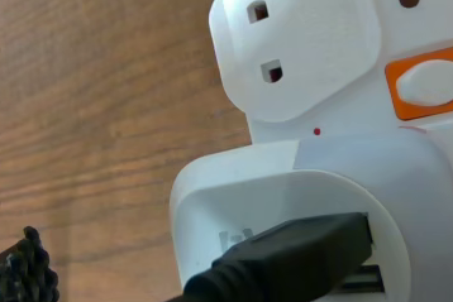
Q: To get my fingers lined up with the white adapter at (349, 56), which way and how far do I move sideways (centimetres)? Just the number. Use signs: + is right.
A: 2.9
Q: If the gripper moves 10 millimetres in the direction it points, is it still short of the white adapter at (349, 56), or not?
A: yes
